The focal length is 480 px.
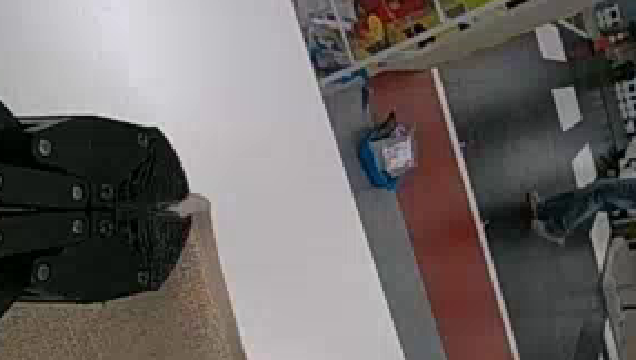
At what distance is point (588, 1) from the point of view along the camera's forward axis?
6.899 feet

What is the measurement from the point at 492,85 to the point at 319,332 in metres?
3.807

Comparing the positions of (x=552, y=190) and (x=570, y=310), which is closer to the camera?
(x=570, y=310)

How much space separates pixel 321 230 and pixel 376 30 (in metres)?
1.093

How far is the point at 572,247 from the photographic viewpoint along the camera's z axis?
4698 mm

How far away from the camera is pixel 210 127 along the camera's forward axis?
320mm

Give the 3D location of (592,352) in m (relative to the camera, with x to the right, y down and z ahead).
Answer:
(2.678, 1.678, 4.396)

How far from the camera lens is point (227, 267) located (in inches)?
11.93

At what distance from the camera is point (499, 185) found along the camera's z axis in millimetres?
3351

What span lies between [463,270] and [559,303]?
1.883 metres

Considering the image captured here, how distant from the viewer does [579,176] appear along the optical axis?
5.897m

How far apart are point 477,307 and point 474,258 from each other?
28.7 cm

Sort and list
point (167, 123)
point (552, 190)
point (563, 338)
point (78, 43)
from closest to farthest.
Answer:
1. point (78, 43)
2. point (167, 123)
3. point (563, 338)
4. point (552, 190)

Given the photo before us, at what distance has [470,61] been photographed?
11.408ft

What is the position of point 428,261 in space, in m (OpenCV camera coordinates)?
(0.524, 0.386, 2.234)

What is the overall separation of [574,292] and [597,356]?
0.746m

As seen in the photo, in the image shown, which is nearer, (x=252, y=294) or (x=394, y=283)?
(x=252, y=294)

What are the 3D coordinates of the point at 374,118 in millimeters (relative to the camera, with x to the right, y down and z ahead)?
(259, -272, 2169)

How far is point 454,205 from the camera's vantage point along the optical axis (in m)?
2.641

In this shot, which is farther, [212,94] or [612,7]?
[612,7]

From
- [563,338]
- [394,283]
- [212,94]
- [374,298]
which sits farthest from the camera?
[563,338]

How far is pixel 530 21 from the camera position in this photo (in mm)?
2149

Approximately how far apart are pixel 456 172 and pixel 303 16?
154.9 cm
